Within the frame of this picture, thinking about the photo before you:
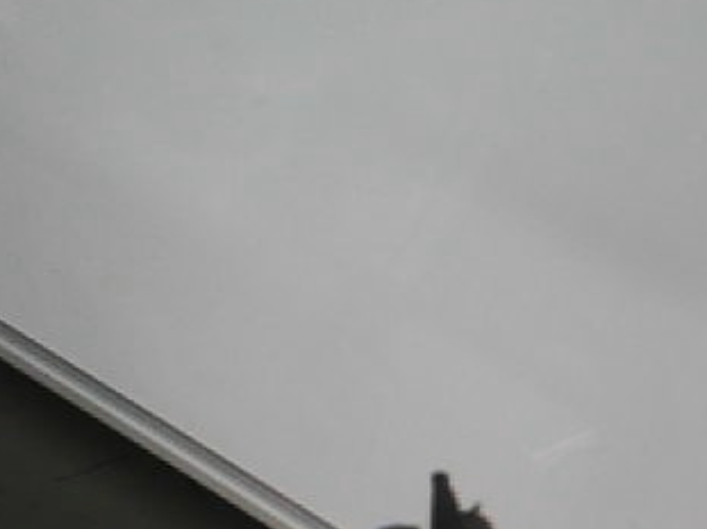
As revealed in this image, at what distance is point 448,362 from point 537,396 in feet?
0.12

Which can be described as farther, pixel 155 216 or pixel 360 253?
pixel 155 216

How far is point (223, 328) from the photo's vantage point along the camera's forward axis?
477 millimetres

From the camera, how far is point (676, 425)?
15.56 inches

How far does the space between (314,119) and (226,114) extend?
0.04m

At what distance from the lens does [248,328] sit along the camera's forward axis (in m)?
0.47

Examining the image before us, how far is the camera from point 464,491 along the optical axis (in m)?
0.44

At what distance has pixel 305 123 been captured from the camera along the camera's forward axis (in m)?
0.43

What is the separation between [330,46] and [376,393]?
0.453 ft

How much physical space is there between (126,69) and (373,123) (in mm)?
112

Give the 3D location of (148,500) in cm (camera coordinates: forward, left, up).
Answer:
(124.1, 22.4, -26.0)

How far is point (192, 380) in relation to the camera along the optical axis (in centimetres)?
49.3

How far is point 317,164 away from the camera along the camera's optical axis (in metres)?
0.43

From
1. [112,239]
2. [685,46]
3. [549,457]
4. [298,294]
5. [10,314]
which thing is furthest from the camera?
[10,314]

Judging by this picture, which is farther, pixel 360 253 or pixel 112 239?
pixel 112 239

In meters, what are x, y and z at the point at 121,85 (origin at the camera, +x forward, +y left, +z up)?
(0.467, 0.094, 0.073)

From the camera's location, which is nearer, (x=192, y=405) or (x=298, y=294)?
(x=298, y=294)

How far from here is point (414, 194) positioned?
1.373ft

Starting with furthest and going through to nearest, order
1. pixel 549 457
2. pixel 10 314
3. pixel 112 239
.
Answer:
pixel 10 314 > pixel 112 239 > pixel 549 457

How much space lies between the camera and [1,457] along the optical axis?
1267mm

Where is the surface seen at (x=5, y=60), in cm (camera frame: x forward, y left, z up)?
(48.9, 14.7, 8.6)

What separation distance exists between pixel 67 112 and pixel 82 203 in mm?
39

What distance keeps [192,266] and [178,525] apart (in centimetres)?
81.1
